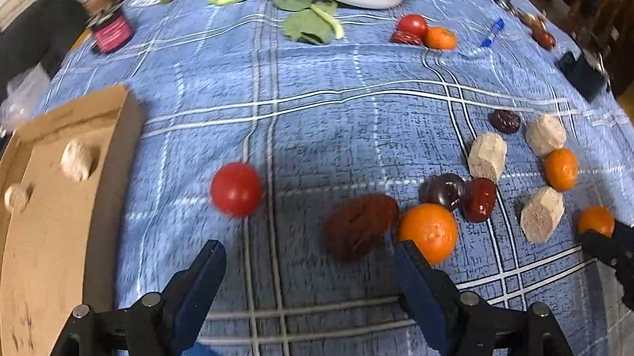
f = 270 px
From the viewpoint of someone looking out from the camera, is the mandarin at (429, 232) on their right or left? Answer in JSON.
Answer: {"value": "right"}
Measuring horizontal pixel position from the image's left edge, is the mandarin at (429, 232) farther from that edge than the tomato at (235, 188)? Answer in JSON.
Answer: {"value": "yes"}
